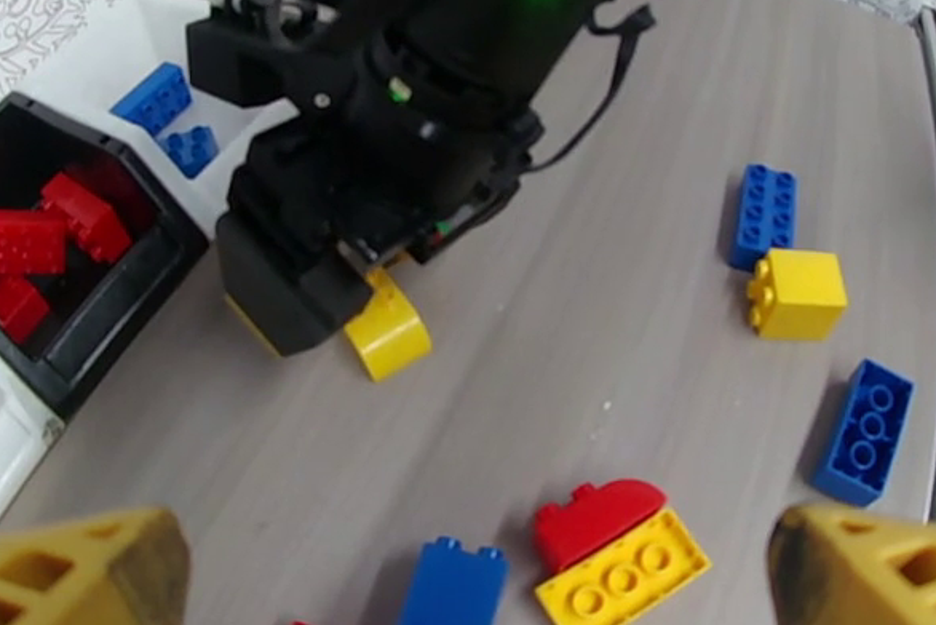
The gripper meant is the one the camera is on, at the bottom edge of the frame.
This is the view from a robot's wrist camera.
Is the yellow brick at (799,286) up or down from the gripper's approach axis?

down

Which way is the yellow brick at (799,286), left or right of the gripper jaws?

right

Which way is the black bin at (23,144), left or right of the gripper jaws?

left

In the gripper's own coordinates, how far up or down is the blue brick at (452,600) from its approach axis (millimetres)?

125 millimetres down

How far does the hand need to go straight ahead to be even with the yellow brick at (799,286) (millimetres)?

183 millimetres

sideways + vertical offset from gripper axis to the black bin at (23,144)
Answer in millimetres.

286 millimetres left and 27 millimetres down

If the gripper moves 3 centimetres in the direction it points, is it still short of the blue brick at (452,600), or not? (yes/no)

yes

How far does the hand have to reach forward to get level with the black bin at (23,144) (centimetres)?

28.1 centimetres

